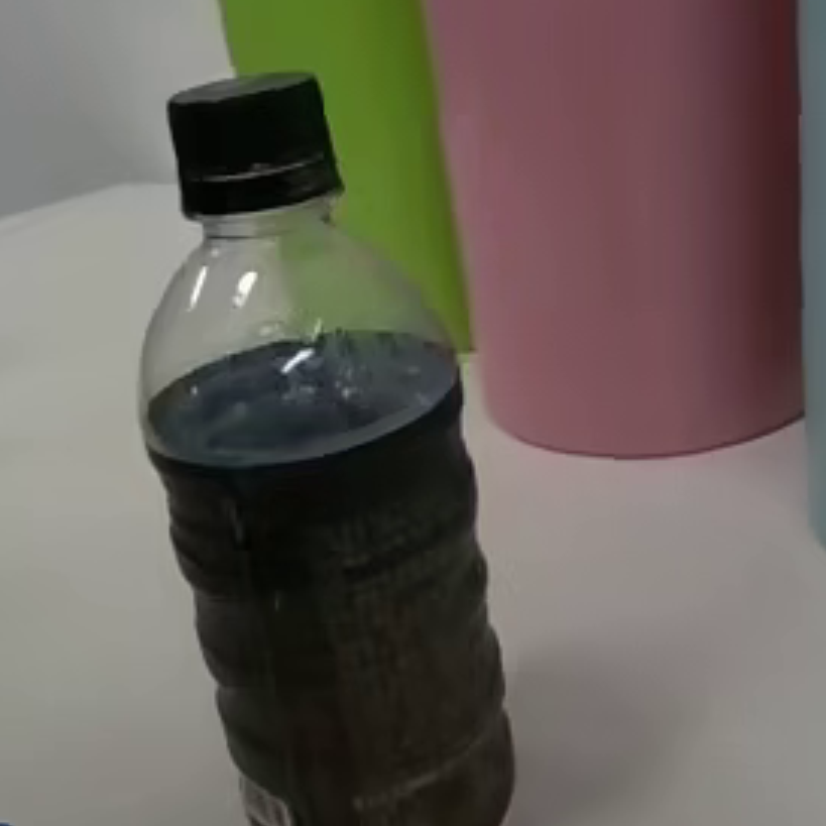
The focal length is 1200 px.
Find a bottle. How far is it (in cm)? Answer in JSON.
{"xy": [316, 464], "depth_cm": 22.8}
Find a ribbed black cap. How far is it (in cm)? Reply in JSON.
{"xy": [279, 134], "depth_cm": 22.1}
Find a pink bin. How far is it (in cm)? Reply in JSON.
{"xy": [618, 68], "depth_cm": 39.4}
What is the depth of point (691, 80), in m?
0.396
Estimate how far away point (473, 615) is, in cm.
26.9
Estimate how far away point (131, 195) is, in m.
1.006
